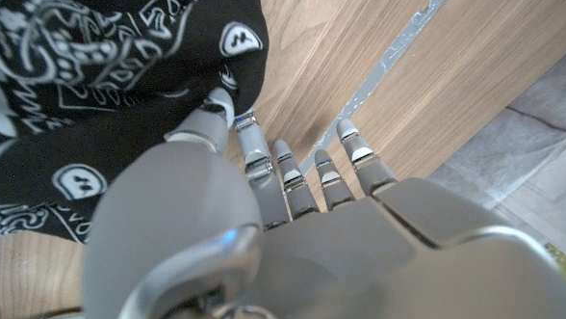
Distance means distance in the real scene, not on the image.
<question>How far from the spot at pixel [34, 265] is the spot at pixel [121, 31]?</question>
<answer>27.5 cm</answer>
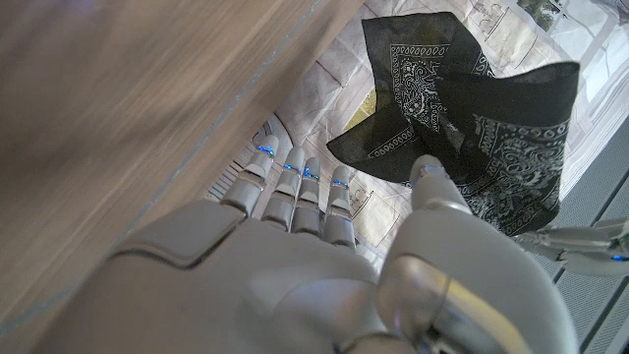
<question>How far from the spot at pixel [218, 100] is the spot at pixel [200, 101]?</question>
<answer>3.2 cm</answer>
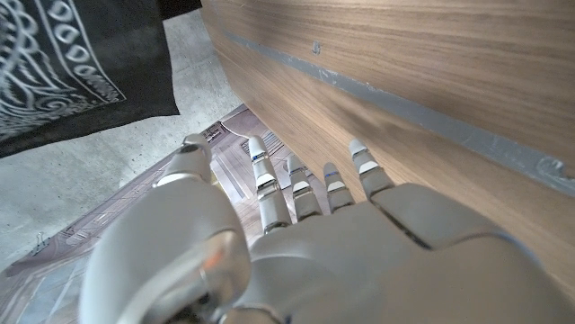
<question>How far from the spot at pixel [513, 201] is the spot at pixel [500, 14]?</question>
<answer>12.3 cm</answer>
